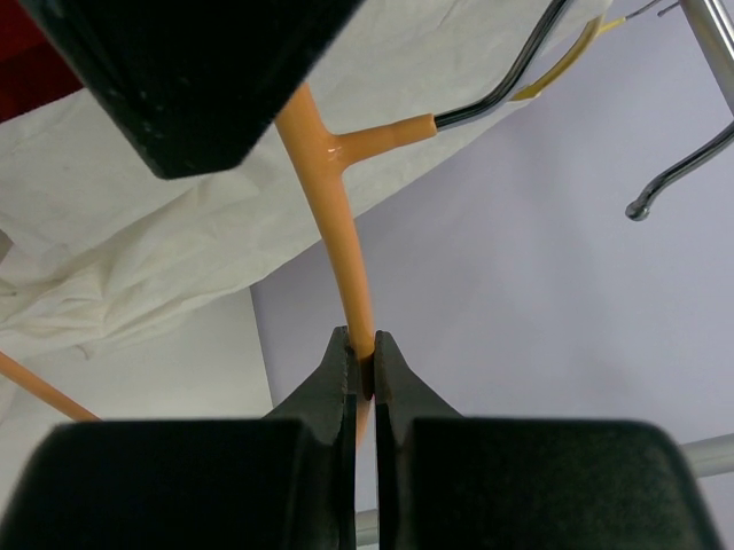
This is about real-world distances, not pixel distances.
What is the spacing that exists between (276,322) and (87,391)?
0.283 meters

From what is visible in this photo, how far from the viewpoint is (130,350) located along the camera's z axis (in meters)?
0.440

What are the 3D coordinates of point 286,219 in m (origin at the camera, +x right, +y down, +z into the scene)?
(-0.079, -0.056, 0.416)

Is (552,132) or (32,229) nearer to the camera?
(32,229)

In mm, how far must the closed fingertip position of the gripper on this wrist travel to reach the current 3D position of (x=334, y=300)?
469

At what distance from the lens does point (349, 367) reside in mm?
108

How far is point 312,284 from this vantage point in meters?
0.629

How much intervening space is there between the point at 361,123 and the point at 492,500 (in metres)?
0.268

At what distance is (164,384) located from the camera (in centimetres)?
46.5

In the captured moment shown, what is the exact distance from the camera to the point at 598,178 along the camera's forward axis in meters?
0.506

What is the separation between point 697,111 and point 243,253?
500mm

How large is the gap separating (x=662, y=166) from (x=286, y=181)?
41.8cm

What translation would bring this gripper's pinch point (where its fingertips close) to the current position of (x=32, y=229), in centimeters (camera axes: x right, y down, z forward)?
(-14.3, -4.1, 4.1)

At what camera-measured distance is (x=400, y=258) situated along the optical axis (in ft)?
1.919

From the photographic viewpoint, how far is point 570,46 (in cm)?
51.8

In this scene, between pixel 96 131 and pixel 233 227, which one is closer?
pixel 96 131

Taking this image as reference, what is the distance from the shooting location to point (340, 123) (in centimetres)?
26.4

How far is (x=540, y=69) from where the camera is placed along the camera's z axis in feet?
1.747

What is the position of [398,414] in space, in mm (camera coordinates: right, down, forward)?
(5, 23, 78)

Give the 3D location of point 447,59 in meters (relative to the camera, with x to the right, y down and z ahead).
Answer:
(0.040, -0.117, 0.235)

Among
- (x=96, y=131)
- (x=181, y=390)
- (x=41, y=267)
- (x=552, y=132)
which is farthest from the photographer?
(x=552, y=132)

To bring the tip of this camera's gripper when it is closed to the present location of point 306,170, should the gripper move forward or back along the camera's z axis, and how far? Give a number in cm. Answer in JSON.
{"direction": "back", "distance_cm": 6.6}

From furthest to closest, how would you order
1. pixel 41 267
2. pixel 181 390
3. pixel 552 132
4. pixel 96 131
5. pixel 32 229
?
pixel 552 132 > pixel 181 390 > pixel 41 267 > pixel 32 229 > pixel 96 131

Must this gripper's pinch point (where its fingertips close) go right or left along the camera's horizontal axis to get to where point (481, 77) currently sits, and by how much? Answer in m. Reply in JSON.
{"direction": "right", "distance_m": 0.073}

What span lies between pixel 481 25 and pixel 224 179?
0.170 m

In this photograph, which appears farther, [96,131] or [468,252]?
[468,252]

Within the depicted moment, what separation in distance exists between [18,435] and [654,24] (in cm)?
73.0
